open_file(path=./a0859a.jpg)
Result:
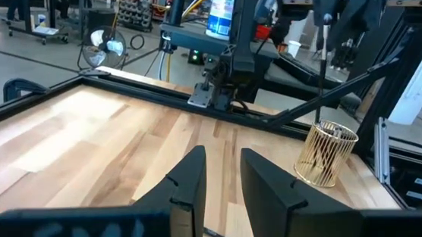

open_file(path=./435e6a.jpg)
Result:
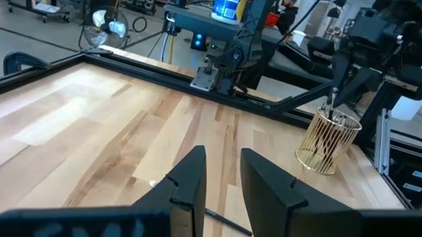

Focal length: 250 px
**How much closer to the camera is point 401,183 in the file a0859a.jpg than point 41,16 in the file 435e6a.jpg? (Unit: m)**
2.97m

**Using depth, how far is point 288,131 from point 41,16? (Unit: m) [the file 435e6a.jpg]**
4.36m

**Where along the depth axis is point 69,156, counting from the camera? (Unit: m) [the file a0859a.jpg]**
0.37m

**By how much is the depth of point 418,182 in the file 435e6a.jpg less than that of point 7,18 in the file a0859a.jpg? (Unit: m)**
2.96m

